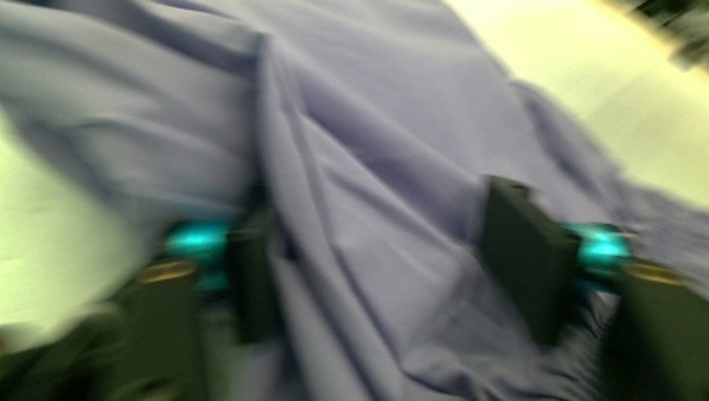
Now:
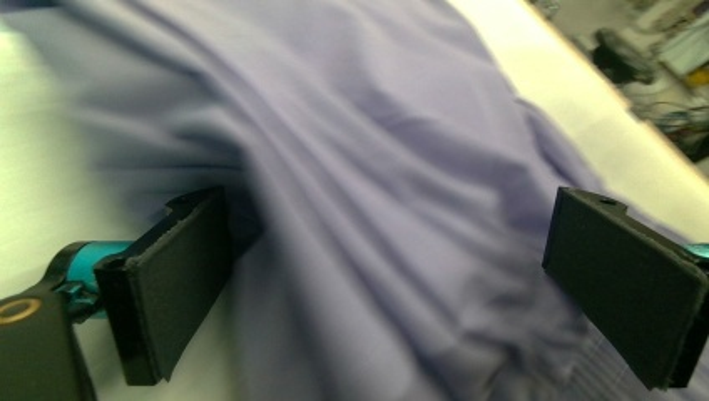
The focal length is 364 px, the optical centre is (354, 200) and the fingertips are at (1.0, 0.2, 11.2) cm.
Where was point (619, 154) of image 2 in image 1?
[661, 116]
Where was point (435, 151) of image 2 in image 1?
[408, 181]
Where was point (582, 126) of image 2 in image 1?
[609, 91]
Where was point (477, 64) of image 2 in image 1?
[457, 53]
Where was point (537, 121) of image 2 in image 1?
[539, 106]
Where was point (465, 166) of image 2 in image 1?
[436, 192]
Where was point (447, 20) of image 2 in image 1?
[420, 5]
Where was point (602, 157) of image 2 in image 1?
[637, 126]
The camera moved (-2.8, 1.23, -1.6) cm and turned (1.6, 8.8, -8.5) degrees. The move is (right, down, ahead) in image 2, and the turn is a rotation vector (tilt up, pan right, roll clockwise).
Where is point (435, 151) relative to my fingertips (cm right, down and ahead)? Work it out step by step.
Match in image 1: (408, 181)
Lens distortion: small
Without the rotation = (408, 181) rotated by (-1.6, -8.8, 8.5) degrees = (353, 195)
Shift in x = 353 - 435 = -82 px
Pixels from centre = 353 - 354 = -1 px
Depth = (focal length * move right - pixels from centre * move ahead) / shift = (364 * (-2.8) - (-1) * (-1.6)) / (-82) = (-1019.2 - 1.6) / (-82) = -1020.8 / (-82) = 12.4 cm
Right of the camera = (x - centre x) * depth / focal length = (435 - 354) * 12.4 / 364 = 2.8 cm
Down from the camera = (y - centre y) * depth / focal length = (151 - 200) * 12.4 / 364 = -1.7 cm
Offset = (right, down, depth) - fingertips = (2.8, -1.7, 12.4) - (1.0, 0.2, 11.2) = (1.8, -1.9, 1.2) cm
Between the fingers? no
